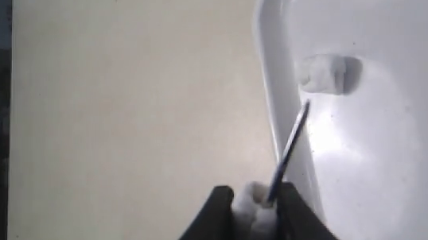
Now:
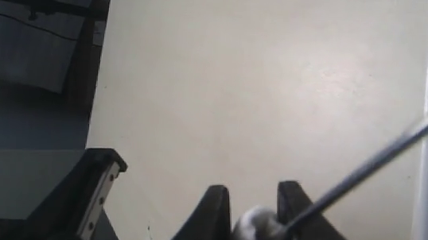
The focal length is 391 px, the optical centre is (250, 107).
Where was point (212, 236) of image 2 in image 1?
on the gripper
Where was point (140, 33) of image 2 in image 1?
[42, 170]
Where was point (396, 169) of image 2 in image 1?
out of view
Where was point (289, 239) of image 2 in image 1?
on the gripper
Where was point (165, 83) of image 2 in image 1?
[75, 218]
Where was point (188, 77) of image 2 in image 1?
[95, 207]
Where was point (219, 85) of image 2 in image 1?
[125, 209]
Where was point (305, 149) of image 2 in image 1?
out of view
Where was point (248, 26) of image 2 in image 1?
[138, 147]
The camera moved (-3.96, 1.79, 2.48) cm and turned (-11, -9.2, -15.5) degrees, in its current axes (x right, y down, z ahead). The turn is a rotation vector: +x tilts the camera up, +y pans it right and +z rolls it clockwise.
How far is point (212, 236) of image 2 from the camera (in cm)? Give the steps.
Same point in image 1: it moves with the camera, so can't triangulate
Depth ≈ 8.6 cm
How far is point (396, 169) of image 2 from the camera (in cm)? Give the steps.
Same point in image 1: out of view, so can't triangulate
Depth ≈ 20.9 cm
